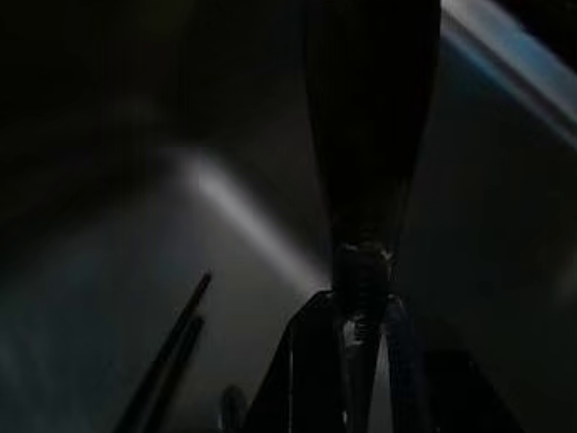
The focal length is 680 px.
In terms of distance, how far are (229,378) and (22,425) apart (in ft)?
0.35

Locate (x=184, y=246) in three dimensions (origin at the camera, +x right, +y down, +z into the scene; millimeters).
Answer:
(-62, 18, 405)

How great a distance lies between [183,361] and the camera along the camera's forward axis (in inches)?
14.30

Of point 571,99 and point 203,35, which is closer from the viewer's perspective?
point 571,99

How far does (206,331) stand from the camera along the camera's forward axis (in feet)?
1.24

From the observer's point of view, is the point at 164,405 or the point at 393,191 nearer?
the point at 393,191

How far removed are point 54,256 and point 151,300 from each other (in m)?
0.06

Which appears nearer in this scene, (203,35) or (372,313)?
(372,313)

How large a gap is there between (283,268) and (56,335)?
14.0 cm

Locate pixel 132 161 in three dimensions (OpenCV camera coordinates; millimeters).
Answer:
(-95, -34, 414)

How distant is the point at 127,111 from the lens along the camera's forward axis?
0.41m

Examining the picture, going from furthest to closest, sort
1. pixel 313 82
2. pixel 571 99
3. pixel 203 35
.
pixel 203 35, pixel 571 99, pixel 313 82

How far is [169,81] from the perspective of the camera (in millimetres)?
410

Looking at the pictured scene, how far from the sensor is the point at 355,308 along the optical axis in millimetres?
104

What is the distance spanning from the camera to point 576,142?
29.9 centimetres

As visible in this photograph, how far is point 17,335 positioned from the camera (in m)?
0.34

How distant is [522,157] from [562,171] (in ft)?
0.06

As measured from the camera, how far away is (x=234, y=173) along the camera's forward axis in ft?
1.43

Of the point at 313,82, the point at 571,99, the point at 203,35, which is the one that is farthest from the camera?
the point at 203,35

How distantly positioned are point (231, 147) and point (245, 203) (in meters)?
0.04

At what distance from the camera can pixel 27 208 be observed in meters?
0.38

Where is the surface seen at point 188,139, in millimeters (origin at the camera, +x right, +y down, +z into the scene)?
(-64, -49, 430)

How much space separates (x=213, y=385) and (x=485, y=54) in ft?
0.71
